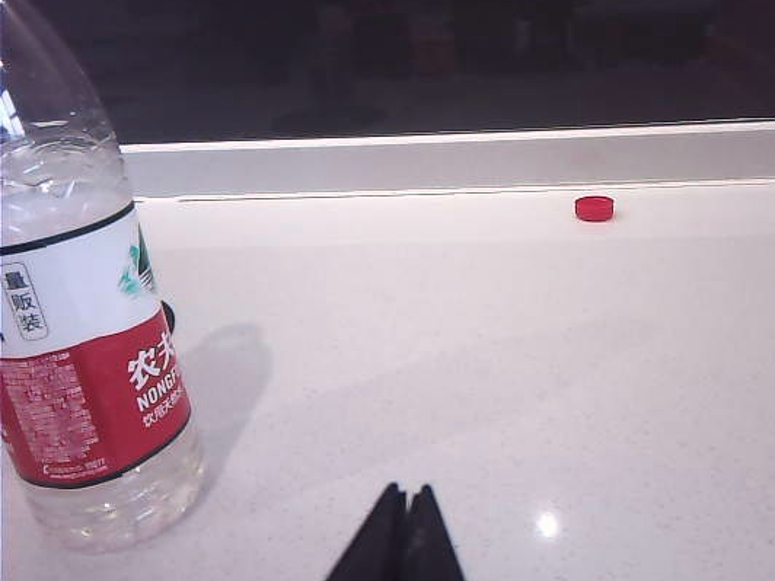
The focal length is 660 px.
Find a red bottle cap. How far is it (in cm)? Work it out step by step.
Position in the image: (590, 207)
Edges: (576, 208), (612, 208)
Size in the image = 612 - 576 = 36 px
Physical size ≈ 3.1 cm
Depth = focal length * physical size / size in the image = 660 * 3.1 / 36 = 56.8 cm
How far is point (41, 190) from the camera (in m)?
0.207
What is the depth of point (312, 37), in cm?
63.1
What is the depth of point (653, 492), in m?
0.272
